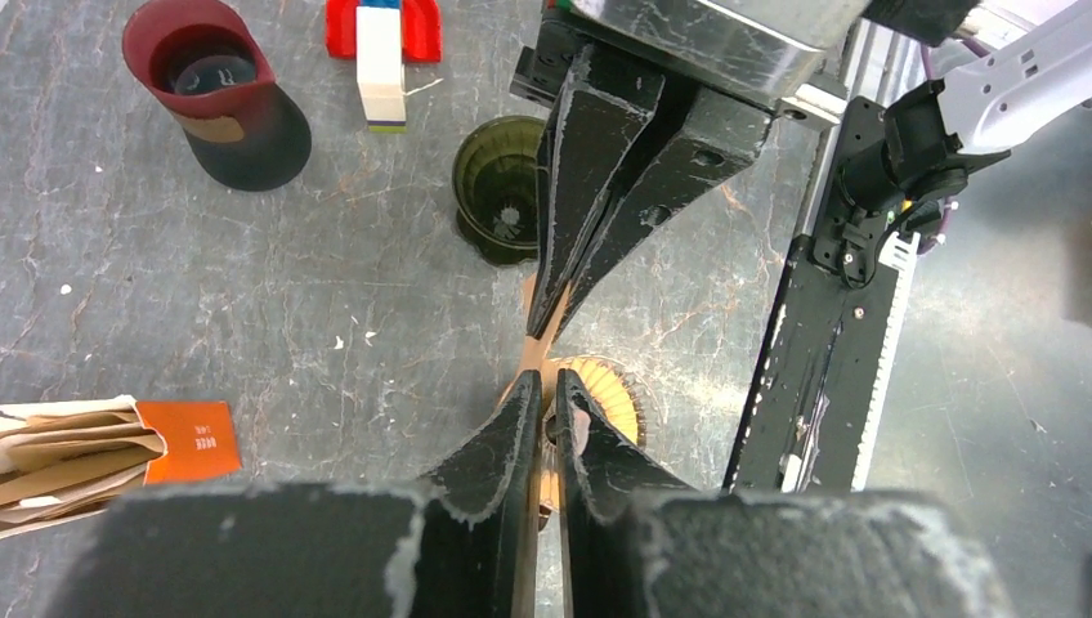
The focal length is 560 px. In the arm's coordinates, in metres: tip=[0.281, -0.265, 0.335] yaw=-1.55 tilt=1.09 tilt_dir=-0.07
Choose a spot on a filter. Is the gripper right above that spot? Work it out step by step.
Filter: pixel (547, 337)
Where the gripper would land: (489, 412)
Error right in the image ≈ 0.009 m
Error up in the image ≈ 0.022 m
Image right, in the arm's axes = (cos(yaw), sin(yaw)) = (cos(-1.55), sin(-1.55)) = (0.021, -1.000)
Image up, in the arm's axes = (-sin(yaw), cos(yaw)) = (1.000, 0.021)
Move = error right * image right + error up * image up = 0.009 * (0.021, -1.000) + 0.022 * (1.000, 0.021) = (0.022, -0.009) m
New position = tip + move = (0.281, -0.265) + (0.022, -0.009) = (0.303, -0.274) m
Distance to move = sqrt(0.022^2 + (-0.009)^2) = 0.024 m
Lined up (within 0.02 m)? 0.024 >= 0.02, so no
